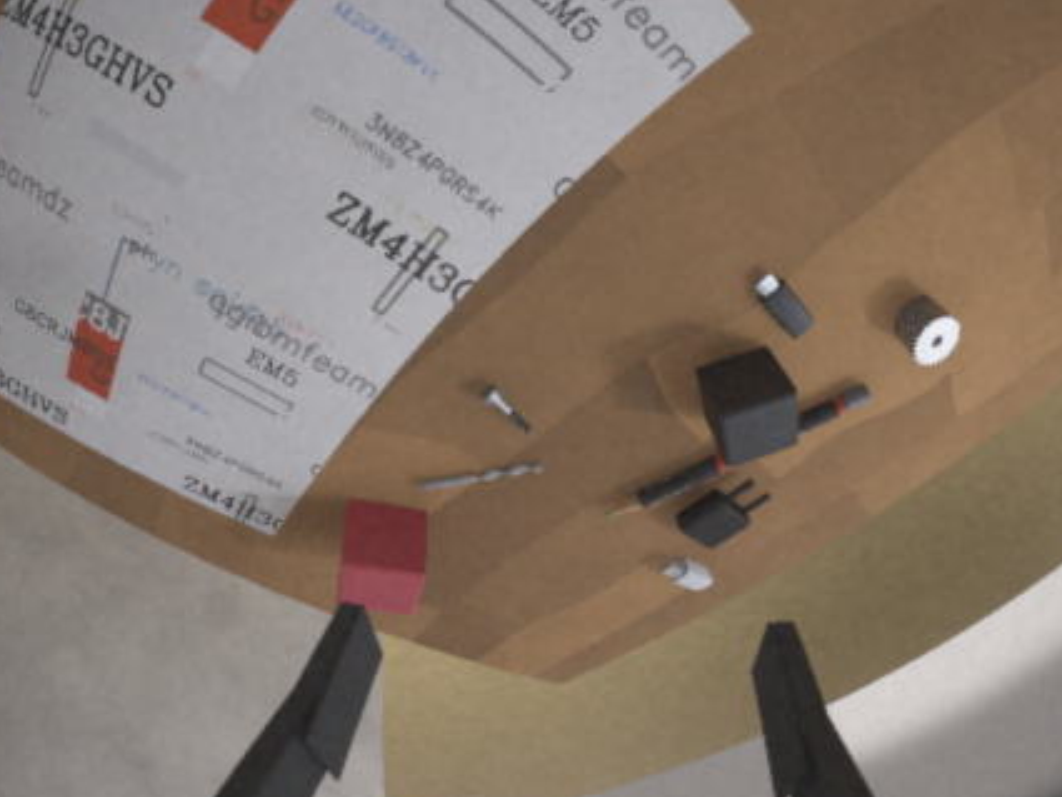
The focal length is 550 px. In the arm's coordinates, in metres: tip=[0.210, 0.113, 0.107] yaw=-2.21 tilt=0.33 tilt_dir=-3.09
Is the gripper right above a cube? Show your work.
Cube: pixel (748, 405)
Going straight down, the gripper lands at: (520, 364)
Error right in the picture ≈ 0.081 m
Error up in the picture ≈ -0.006 m
Picture right, in the arm's axes = (cos(yaw), sin(yaw)) = (cos(-2.21), sin(-2.21)) = (-0.597, -0.803)
Picture up, in the arm's axes = (-sin(yaw), cos(yaw)) = (0.803, -0.597)
Move = error right * picture right + error up * picture up = 0.081 * (-0.597, -0.803) + (-0.006) * (0.803, -0.597) = (-0.053, -0.061) m
Goal = tip + move = (0.210, 0.113) + (-0.053, -0.061) = (0.157, 0.052) m
Distance to move = sqrt((-0.053)^2 + (-0.061)^2) = 0.081 m
Lined up (within 0.02 m)? 0.081 >= 0.02, so no
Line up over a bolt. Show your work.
Bolt: pixel (503, 405)
Going straight down, the gripper lands at: (520, 364)
Error right in the picture ≈ -0.009 m
Error up in the picture ≈ -0.015 m
Picture right, in the arm's axes = (cos(yaw), sin(yaw)) = (cos(-2.21), sin(-2.21)) = (-0.597, -0.803)
Picture up, in the arm's axes = (-sin(yaw), cos(yaw)) = (0.803, -0.597)
Move = error right * picture right + error up * picture up = -0.009 * (-0.597, -0.803) + (-0.015) * (0.803, -0.597) = (-0.007, 0.016) m
Goal = tip + move = (0.210, 0.113) + (-0.007, 0.016) = (0.203, 0.129) m
Distance to move = sqrt((-0.007)^2 + 0.016^2) = 0.017 m
Lined up already (within 0.02 m)? 0.017 < 0.02, so yes
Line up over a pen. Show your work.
Pen: pixel (715, 463)
Going straight down, the gripper lands at: (520, 364)
Error right in the picture ≈ 0.085 m
Error up in the picture ≈ -0.063 m
Picture right, in the arm's axes = (cos(yaw), sin(yaw)) = (cos(-2.21), sin(-2.21)) = (-0.597, -0.803)
Picture up, in the arm's axes = (-sin(yaw), cos(yaw)) = (0.803, -0.597)
Move = error right * picture right + error up * picture up = 0.085 * (-0.597, -0.803) + (-0.063) * (0.803, -0.597) = (-0.101, -0.031) m
Goal = tip + move = (0.210, 0.113) + (-0.101, -0.031) = (0.109, 0.082) m
Distance to move = sqrt((-0.101)^2 + (-0.031)^2) = 0.106 m
Lined up already (within 0.02 m)? 0.106 >= 0.02, so no
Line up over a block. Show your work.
Block: pixel (383, 555)
Going straight down, the gripper lands at: (520, 364)
Error right in the picture ≈ -0.070 m
Error up in the picture ≈ -0.068 m
Picture right, in the arm's axes = (cos(yaw), sin(yaw)) = (cos(-2.21), sin(-2.21)) = (-0.597, -0.803)
Picture up, in the arm's axes = (-sin(yaw), cos(yaw)) = (0.803, -0.597)
Move = error right * picture right + error up * picture up = -0.070 * (-0.597, -0.803) + (-0.068) * (0.803, -0.597) = (-0.013, 0.097) m
Goal = tip + move = (0.210, 0.113) + (-0.013, 0.097) = (0.197, 0.210) m
Distance to move = sqrt((-0.013)^2 + 0.097^2) = 0.098 m
Lined up already (within 0.02 m)? 0.098 >= 0.02, so no
